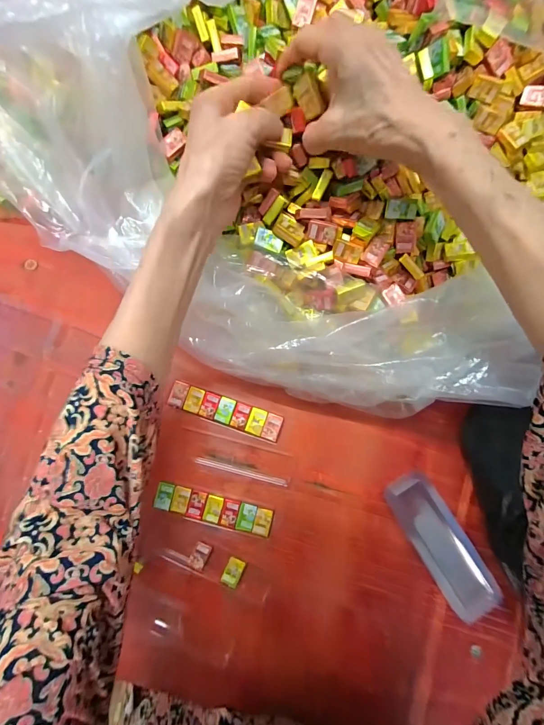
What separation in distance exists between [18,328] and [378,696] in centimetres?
52.4

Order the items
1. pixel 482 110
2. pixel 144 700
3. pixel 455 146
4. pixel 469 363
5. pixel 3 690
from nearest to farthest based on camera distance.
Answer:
pixel 3 690
pixel 455 146
pixel 469 363
pixel 482 110
pixel 144 700

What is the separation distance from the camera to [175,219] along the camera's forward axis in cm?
22.1

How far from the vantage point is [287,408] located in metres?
0.358

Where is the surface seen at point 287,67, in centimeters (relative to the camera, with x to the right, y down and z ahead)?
(1.2, -22.8, 26.6)

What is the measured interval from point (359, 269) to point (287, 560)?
0.946 feet

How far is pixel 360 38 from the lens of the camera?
0.223m

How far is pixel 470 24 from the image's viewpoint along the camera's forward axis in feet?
0.992

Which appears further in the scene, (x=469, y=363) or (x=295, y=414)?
(x=295, y=414)

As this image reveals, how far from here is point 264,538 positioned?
0.344 metres

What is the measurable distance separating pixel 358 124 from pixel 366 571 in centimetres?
38.6

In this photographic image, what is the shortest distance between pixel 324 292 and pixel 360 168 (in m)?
0.109

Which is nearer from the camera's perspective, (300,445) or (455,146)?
(455,146)

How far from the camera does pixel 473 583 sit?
1.080 ft

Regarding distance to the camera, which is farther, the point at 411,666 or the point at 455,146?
the point at 411,666

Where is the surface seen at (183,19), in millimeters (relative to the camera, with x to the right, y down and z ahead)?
(-81, -313, 315)

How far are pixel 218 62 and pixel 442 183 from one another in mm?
250

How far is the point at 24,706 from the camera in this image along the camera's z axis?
160 millimetres

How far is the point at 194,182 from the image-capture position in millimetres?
221

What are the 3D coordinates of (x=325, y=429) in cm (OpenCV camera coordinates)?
(5.6, 7.0, 36.1)

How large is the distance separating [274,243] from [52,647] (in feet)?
0.979

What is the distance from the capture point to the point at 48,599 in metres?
0.183

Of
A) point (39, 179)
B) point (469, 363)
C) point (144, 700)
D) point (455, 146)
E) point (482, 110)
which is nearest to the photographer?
point (455, 146)
